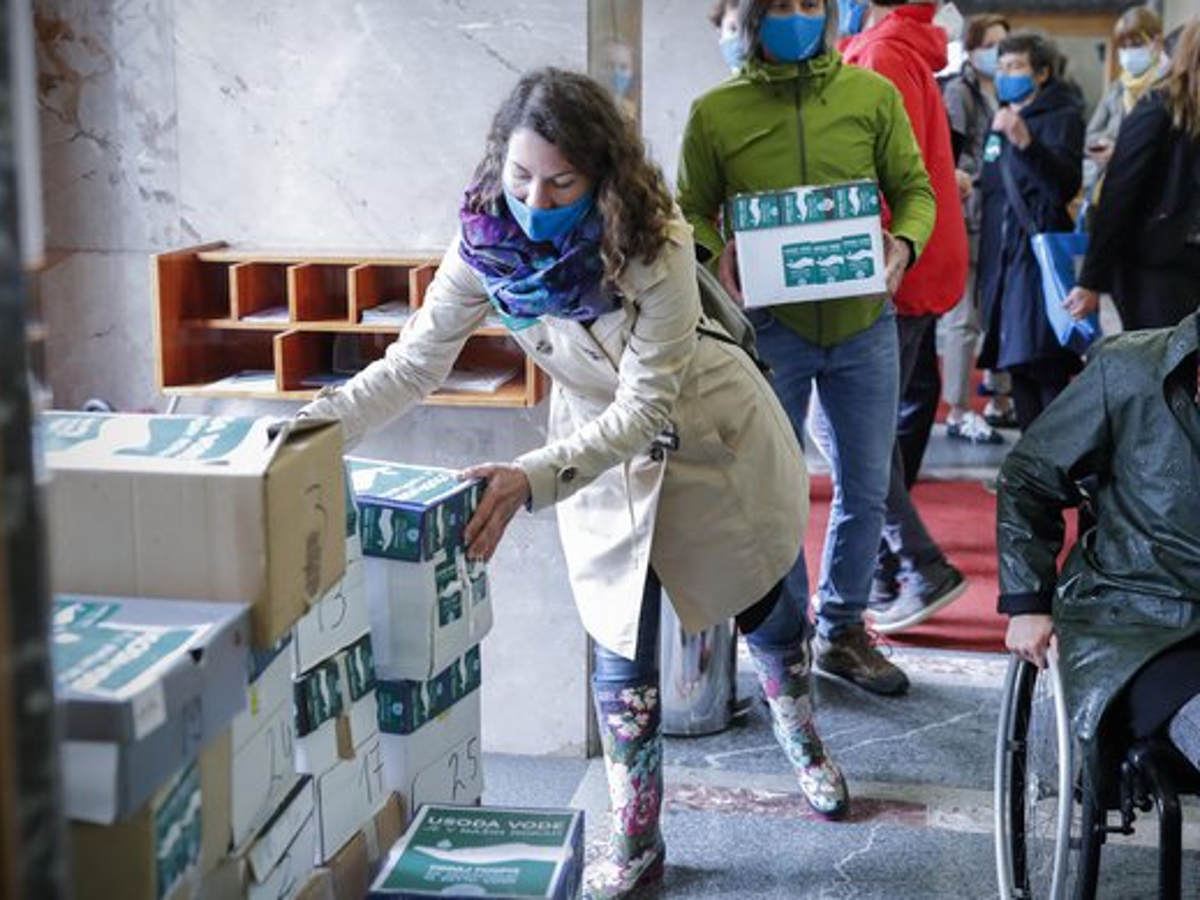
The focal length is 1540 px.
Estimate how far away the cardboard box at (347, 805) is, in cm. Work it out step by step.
Opposite edges: (380, 735), (324, 861)
Physical span ~ 17.7 cm
Apparent span = sqrt((380 - 324)**2 + (861 - 735)**2) = 138 px
Depth = focal length * physical span / apparent span = 1540 * 17.7 / 138 = 197.5 cm
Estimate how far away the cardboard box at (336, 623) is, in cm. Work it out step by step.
Opposite edges: (362, 559), (297, 673)
Physical span ~ 16.7 cm
Apparent span = sqrt((362 - 297)**2 + (673 - 559)**2) = 131 px
Depth = focal length * physical span / apparent span = 1540 * 16.7 / 131 = 196.3 cm
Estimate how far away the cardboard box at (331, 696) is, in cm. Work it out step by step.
Opposite edges: (368, 634), (296, 770)
Physical span ~ 19.5 cm
Apparent span = sqrt((368 - 296)**2 + (770 - 634)**2) = 154 px
Depth = focal length * physical span / apparent span = 1540 * 19.5 / 154 = 195.0 cm
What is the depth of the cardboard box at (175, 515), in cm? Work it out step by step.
Opposite edges: (46, 528), (346, 528)
Physical span ~ 30.7 cm
Apparent span = 346 - 46 = 300 px
Depth = focal length * physical span / apparent span = 1540 * 30.7 / 300 = 157.6 cm
